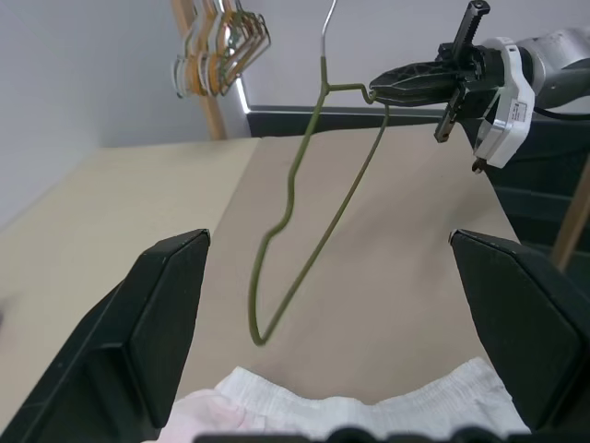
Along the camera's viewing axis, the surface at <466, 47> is 29.8 centimetres out.
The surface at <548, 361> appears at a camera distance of 6.5 centimetres.
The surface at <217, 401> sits 28.3 centimetres from the camera.
